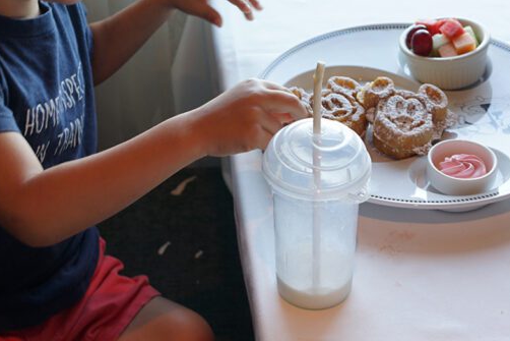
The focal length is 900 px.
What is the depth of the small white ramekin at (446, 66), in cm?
104.6
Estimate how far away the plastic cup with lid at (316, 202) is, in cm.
74.4
